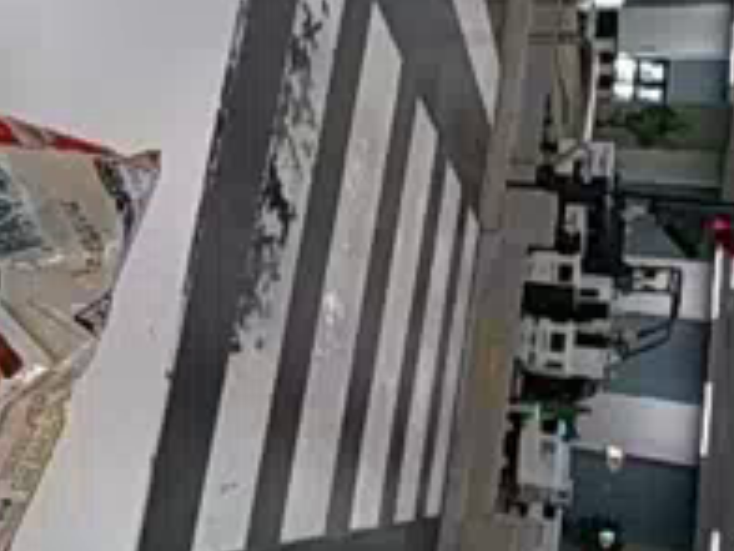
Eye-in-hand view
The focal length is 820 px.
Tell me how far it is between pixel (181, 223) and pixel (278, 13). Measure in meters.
2.10
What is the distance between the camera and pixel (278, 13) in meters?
2.55
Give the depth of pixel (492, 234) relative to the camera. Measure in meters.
6.81
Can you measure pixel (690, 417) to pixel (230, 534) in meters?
11.52
